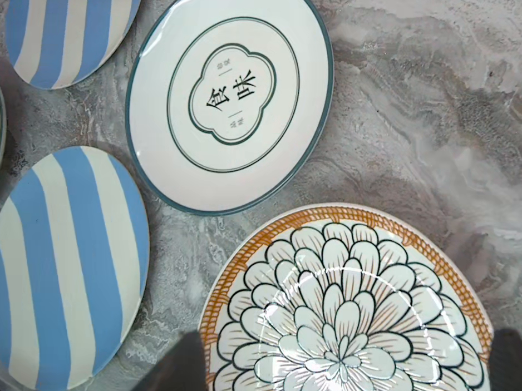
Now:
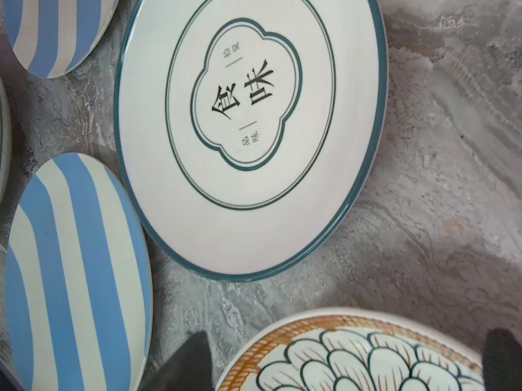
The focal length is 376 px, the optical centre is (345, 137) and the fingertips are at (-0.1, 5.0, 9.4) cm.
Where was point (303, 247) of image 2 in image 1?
[278, 182]
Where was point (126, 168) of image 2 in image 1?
[135, 149]
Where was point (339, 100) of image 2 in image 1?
[302, 93]
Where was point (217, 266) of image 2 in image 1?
[210, 207]
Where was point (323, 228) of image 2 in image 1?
[289, 172]
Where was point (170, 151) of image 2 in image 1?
[170, 137]
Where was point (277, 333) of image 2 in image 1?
[263, 233]
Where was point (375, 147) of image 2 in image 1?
[324, 120]
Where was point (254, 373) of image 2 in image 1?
[243, 271]
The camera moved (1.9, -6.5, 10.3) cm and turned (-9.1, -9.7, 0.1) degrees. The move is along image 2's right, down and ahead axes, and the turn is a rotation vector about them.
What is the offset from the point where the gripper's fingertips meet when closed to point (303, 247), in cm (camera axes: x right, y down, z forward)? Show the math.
Same point in image 1: (278, 182)
Lens distortion: small
With the camera's turn undone = (278, 182) rotated by (9.1, 9.7, -0.1) degrees = (343, 122)
Parallax in y = 122 - 247 = -125 px
Pixels from centre = 122 - 137 = -15 px
Depth = (focal length * move down - pixels from centre * move ahead) / parallax = (376 * (-6.5) - (-15) * 10.3) / (-125) = (-2444 - (-154.5)) / (-125) = -2289.5 / (-125) = 18.3 cm
Right of the camera: about -2.1 cm
Down from the camera: about 5.0 cm
Offset = (right, down, depth) - fingertips = (-2.1, 5.0, 18.3) - (-0.1, 5.0, 9.4) = (-2.0, 0.0, 8.9) cm
If I closed now, would that point be between the fingertips? no
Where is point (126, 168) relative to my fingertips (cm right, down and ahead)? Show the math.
Same point in image 1: (135, 149)
Lens distortion: small
With the camera's turn undone = (135, 149) rotated by (9.1, 9.7, -0.1) degrees = (211, 91)
Parallax in x = 211 - 126 = 85 px
Pixels from centre = 211 - 345 = -134 px
Depth = (focal length * move right - pixels from centre * move ahead) / parallax = (376 * 1.9 - (-134) * 10.3) / 85 = (714.4 - (-1380.2)) / 85 = 2094.6 / 85 = 24.6 cm
Right of the camera = (x - centre x) * depth / focal length = (126 - 345) * 24.6 / 376 = -14.3 cm
Down from the camera = (y - centre y) * depth / focal length = (168 - 137) * 24.6 / 376 = 2.0 cm
Offset = (right, down, depth) - fingertips = (-14.3, 2.0, 24.6) - (-0.1, 5.0, 9.4) = (-14.2, -3.0, 15.2) cm
If I closed now, would that point be between the fingertips? no
